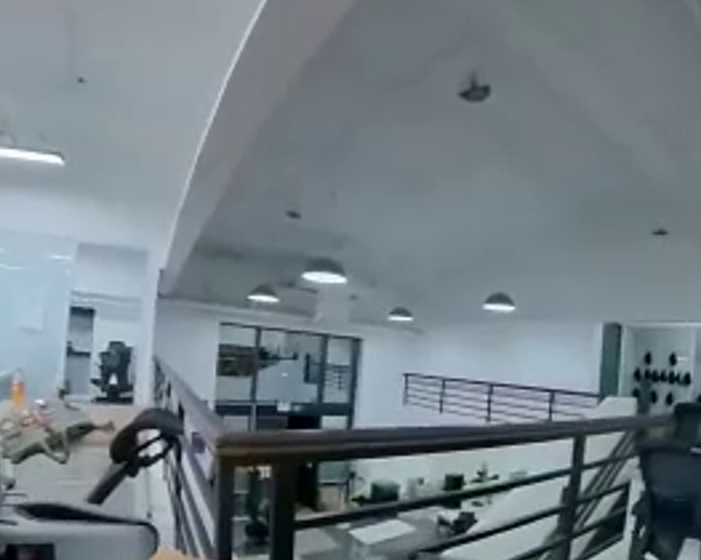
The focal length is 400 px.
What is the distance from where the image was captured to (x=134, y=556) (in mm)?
212

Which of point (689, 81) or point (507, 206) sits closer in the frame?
point (689, 81)

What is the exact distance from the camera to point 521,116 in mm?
3259

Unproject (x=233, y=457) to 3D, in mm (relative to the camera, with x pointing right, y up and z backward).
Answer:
(-284, -401, -879)

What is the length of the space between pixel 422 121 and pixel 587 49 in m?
1.56

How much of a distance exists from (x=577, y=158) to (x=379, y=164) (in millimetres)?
2065

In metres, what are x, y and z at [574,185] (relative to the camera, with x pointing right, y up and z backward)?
(2.440, 1.140, -4.092)

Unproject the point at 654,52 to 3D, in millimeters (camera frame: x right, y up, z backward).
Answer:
(1946, 1653, -2159)

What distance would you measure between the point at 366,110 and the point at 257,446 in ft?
10.83

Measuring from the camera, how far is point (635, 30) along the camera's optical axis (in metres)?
2.06

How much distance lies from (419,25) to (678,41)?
1.70 metres

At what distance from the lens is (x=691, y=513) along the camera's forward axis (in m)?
0.97

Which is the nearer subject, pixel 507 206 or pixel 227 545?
pixel 227 545

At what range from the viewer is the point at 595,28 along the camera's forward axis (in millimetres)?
2168

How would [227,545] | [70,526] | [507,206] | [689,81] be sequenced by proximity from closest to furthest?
[70,526] < [227,545] < [689,81] < [507,206]

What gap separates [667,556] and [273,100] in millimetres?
2260

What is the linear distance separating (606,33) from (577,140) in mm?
1296

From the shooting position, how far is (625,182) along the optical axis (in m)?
3.79

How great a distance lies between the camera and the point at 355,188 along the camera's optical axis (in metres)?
5.08

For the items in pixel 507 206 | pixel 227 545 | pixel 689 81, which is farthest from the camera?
pixel 507 206

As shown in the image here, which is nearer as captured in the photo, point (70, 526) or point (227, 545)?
point (70, 526)

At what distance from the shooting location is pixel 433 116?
11.517ft

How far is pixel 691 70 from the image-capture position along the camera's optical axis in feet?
7.07
